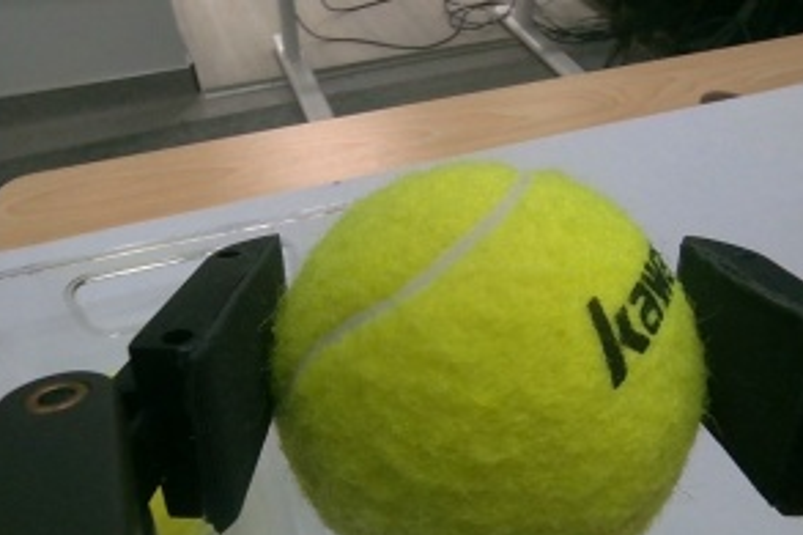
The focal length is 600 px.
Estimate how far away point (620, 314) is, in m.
0.083
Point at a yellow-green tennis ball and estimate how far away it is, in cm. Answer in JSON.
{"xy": [486, 374], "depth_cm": 7.7}
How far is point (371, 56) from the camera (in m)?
1.870
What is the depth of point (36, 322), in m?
0.226
